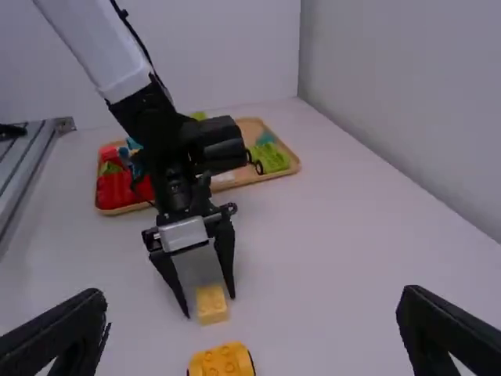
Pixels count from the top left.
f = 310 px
Cropping in from just one edge, from which edge, top or bottom, would the yellow car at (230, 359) survive longer than the block at (211, 301)?
1) top
2) bottom
1
Suppose the block at (211, 301) is slid to the left in the camera's view while the gripper stays still. Relative to the gripper, is the block at (211, 301) moving toward it or away from it?
1) away from it
2) toward it
1
